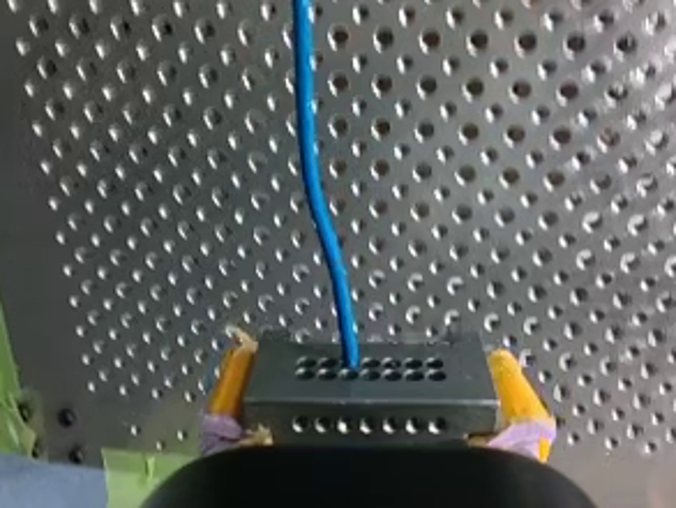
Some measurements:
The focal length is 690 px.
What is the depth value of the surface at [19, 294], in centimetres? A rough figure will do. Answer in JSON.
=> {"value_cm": 39}
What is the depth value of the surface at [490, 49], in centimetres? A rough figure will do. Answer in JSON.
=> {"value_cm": 29}
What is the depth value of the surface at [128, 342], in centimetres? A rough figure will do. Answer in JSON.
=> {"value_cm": 39}
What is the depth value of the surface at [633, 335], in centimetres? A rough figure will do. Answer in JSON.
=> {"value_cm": 33}
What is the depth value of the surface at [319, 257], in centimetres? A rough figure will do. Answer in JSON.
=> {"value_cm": 35}
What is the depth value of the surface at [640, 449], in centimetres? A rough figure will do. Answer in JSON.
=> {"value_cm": 36}
